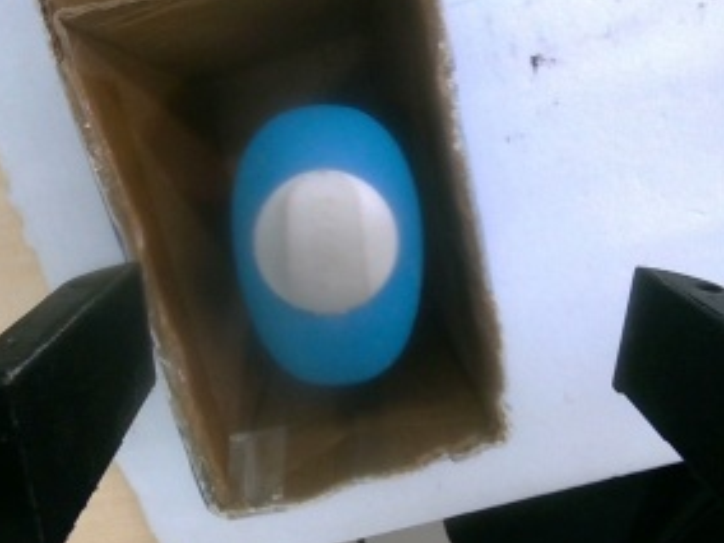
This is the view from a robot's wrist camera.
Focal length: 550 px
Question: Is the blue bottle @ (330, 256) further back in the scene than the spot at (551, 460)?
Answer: No

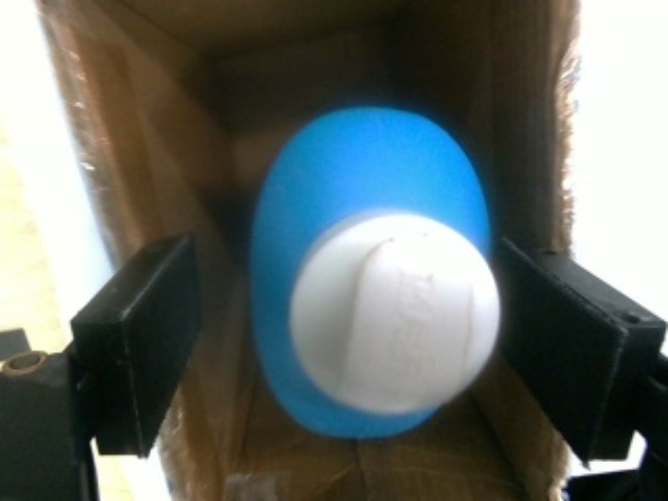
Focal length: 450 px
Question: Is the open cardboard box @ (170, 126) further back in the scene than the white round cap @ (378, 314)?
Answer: Yes

